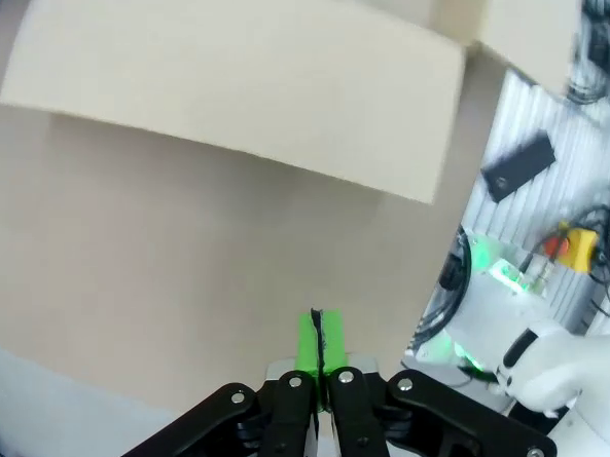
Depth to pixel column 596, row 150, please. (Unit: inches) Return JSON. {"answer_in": 21.7}
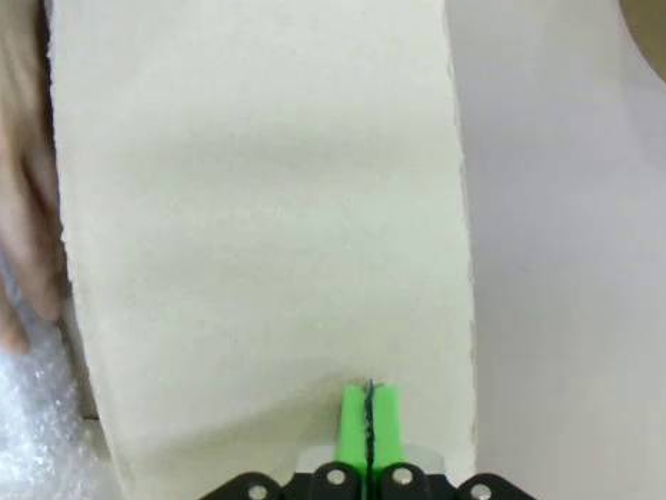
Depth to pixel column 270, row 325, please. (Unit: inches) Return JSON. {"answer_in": 5.7}
